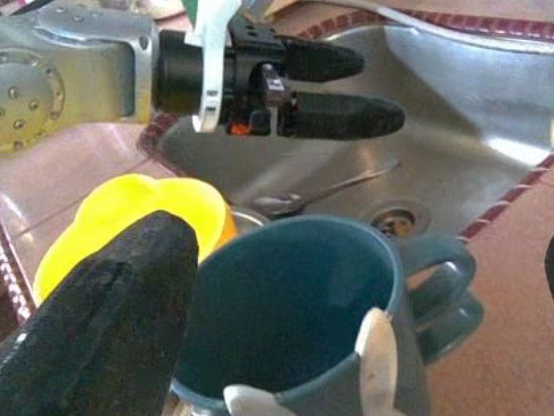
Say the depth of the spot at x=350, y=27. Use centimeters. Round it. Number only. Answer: 67
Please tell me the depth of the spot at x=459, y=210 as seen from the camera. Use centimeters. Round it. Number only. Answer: 56
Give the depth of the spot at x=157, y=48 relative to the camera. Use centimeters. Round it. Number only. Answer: 29
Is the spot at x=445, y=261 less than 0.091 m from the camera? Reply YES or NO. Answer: NO
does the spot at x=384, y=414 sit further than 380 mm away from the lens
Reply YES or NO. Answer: NO
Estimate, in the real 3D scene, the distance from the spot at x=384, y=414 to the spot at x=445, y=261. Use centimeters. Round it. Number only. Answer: 6
